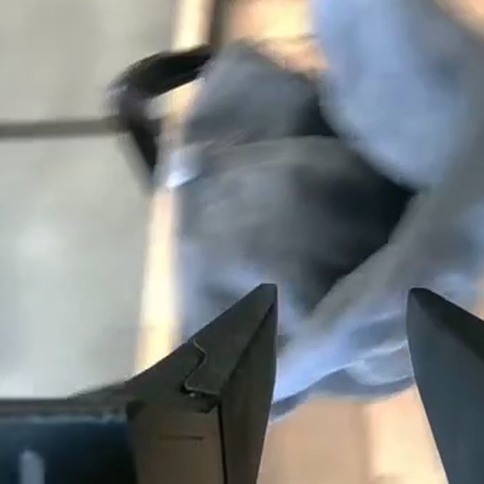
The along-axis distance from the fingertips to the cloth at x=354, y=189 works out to 7.3 cm.
